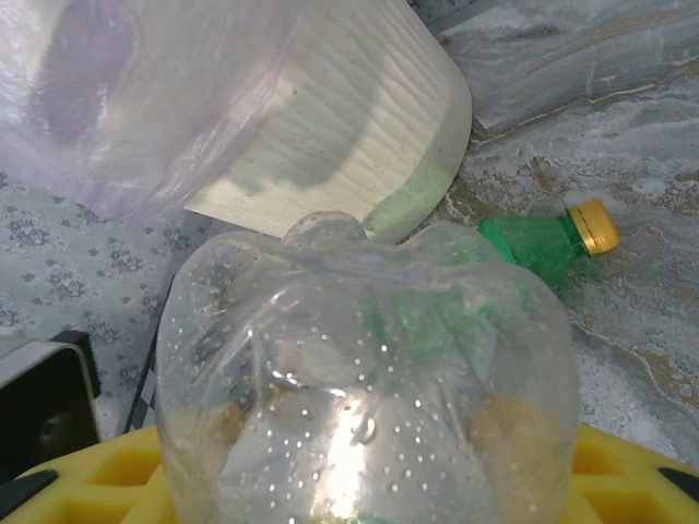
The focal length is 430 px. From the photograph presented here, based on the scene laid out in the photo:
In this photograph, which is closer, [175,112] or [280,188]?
[175,112]

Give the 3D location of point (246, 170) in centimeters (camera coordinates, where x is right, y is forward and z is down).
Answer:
(-6.5, 26.6, -5.7)

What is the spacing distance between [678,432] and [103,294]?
2.271 feet

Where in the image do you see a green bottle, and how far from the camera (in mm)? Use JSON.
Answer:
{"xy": [541, 242], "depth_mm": 246}

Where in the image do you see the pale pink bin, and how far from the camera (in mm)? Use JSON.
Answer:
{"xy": [328, 120], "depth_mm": 264}

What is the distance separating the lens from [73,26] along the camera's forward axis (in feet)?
0.581

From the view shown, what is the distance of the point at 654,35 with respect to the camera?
271mm

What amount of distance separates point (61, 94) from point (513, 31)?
1.105ft

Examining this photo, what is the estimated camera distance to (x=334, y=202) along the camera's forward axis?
0.314 metres

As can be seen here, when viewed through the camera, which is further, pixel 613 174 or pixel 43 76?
pixel 613 174

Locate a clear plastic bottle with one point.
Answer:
(360,371)

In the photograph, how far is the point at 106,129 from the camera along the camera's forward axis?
208 mm

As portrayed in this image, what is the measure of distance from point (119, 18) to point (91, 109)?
4.5cm

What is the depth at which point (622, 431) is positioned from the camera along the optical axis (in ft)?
0.731

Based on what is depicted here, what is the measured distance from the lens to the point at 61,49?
181 millimetres

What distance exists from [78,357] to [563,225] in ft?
0.791

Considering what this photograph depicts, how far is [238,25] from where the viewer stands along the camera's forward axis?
0.201m

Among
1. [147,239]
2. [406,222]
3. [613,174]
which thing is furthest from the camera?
[147,239]

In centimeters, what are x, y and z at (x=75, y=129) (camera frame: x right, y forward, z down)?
(-13.4, 20.6, -6.5)

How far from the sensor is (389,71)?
0.280 m
